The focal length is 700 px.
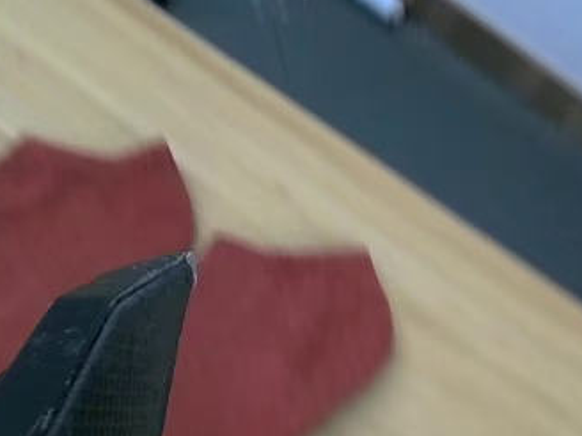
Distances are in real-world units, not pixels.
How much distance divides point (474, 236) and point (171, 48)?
0.567 feet

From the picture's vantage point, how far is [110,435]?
76mm

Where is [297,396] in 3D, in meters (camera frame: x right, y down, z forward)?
(0.002, 0.068, 0.270)

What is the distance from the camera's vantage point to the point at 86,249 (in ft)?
0.970

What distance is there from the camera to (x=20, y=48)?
338mm

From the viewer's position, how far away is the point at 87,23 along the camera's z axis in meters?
0.350

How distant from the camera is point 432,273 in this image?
29.2 cm

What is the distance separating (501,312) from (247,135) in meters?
0.137

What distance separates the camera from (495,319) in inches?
11.28

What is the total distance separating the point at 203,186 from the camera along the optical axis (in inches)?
12.08

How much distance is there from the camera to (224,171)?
31.0 cm

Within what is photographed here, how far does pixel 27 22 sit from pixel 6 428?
1.049ft

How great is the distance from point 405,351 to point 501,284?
2.15 inches

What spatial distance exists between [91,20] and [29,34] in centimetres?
2.9

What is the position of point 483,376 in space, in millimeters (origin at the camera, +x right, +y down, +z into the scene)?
(77, 64, 274)

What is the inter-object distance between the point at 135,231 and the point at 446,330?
136 millimetres

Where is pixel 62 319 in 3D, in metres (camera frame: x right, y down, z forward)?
(-0.024, 0.011, 0.078)

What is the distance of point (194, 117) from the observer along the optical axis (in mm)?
324
